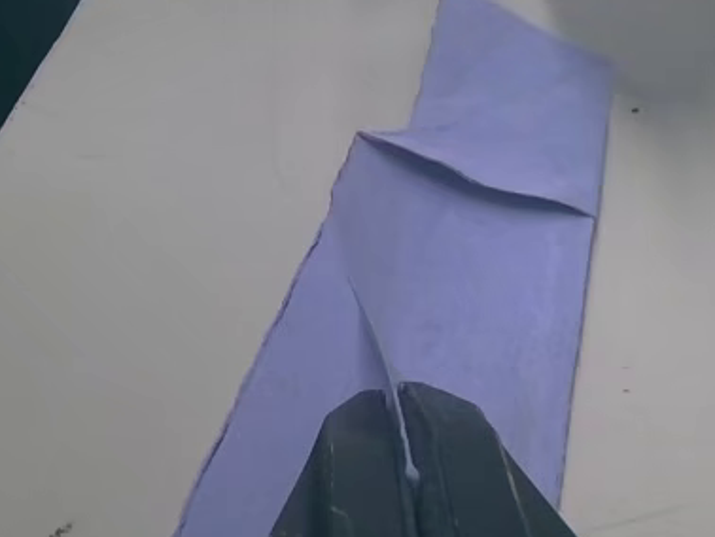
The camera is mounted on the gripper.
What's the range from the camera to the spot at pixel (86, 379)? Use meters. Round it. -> ~0.11 meters.
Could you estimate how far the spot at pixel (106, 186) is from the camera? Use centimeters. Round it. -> ~13 centimeters.
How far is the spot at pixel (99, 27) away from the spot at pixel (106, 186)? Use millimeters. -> ~50 millimeters.
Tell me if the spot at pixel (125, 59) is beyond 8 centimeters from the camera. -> Yes.
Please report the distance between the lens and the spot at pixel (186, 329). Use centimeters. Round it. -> ~11 centimeters.
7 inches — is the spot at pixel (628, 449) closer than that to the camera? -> Yes.
